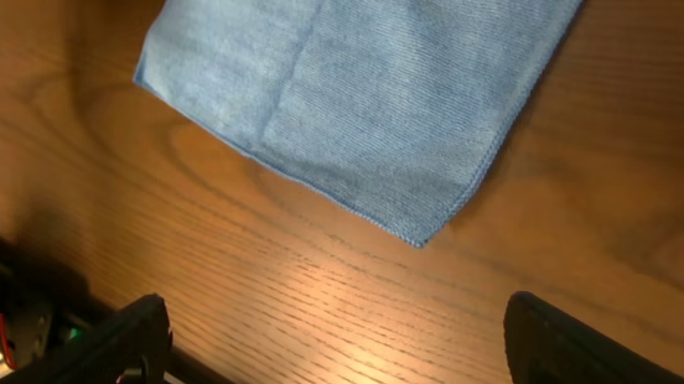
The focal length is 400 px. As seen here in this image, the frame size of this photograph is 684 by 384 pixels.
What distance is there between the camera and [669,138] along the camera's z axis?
197 mm

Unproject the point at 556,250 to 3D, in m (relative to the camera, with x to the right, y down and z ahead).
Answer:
(0.113, 0.031, 0.216)

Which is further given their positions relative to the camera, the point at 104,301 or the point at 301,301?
the point at 104,301

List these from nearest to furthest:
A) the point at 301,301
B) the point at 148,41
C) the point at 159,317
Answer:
1. the point at 159,317
2. the point at 301,301
3. the point at 148,41

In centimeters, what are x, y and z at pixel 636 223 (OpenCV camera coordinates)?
(14.6, 1.6, 20.2)

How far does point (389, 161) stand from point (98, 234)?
0.905ft

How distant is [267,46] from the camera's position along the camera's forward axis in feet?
0.941

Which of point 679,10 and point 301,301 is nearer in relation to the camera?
point 679,10

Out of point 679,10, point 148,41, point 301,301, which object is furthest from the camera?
point 148,41

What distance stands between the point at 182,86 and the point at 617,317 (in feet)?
1.059

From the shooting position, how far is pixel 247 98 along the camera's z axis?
0.956 ft

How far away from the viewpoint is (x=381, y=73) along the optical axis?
0.255 m

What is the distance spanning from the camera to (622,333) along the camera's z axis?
20.4 cm

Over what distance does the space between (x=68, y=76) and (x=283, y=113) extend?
0.824 feet

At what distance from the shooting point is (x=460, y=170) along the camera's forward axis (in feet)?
0.756

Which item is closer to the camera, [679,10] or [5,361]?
[679,10]

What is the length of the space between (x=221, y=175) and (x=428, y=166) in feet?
0.514

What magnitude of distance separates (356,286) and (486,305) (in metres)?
0.078

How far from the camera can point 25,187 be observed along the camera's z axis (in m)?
0.401

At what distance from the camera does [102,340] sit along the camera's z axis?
0.072 meters

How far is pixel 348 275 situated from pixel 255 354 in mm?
94

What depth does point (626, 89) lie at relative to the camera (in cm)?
20.4

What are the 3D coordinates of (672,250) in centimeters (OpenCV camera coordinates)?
(15.8, 2.8, 19.7)
